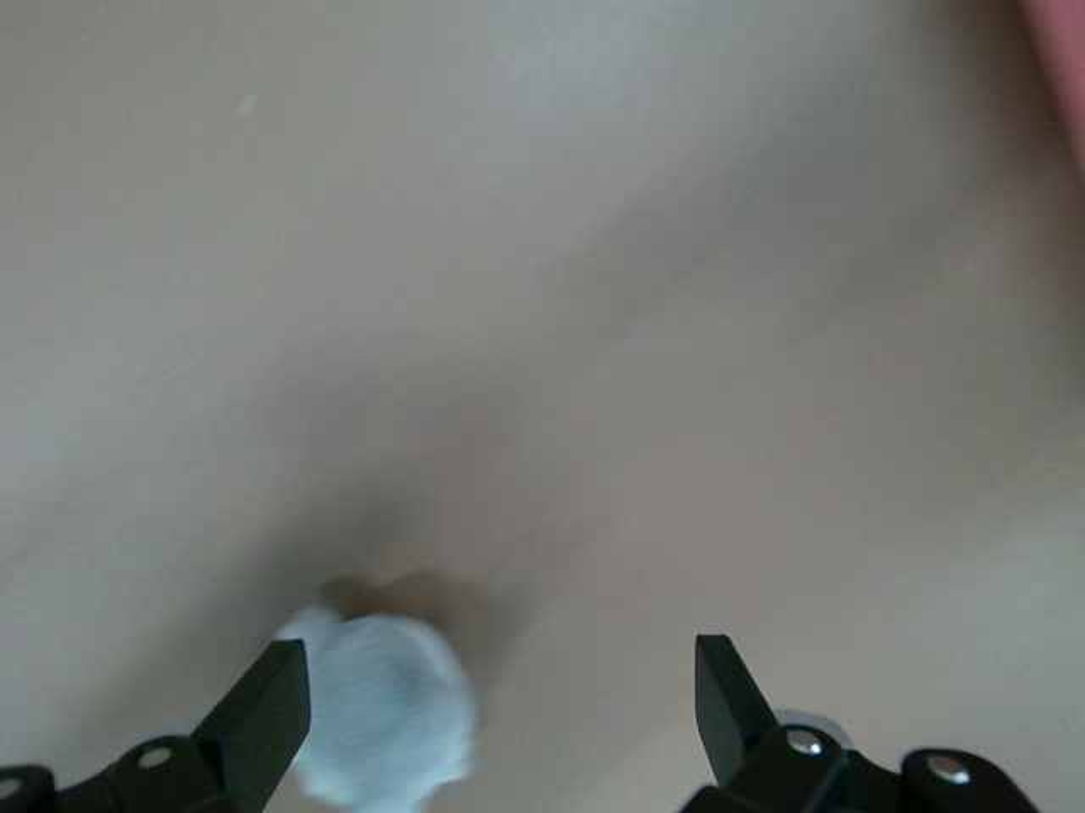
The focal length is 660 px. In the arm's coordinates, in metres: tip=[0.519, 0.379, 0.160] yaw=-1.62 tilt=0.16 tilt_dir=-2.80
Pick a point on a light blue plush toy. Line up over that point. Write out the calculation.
Light blue plush toy: at (390, 737)
Spot straight below the gripper: (500, 446)
Offset right in the picture ≈ -0.051 m
Offset up in the picture ≈ -0.114 m
Picture right, in the arm's axes = (cos(yaw), sin(yaw)) = (cos(-1.62), sin(-1.62)) = (-0.049, -0.999)
Picture up, in the arm's axes = (-sin(yaw), cos(yaw)) = (0.999, -0.049)
Move = offset right · picture right + offset up · picture up = -0.051 · (-0.049, -0.999) + (-0.114) · (0.999, -0.049) = (-0.111, 0.057) m
New position = tip + move = (0.519, 0.379) + (-0.111, 0.057) = (0.408, 0.436) m
Distance to move = √((-0.111)² + 0.057²) = 0.125 m
Lined up before the move (within 0.02 m)? 0.125 ≥ 0.02, so no
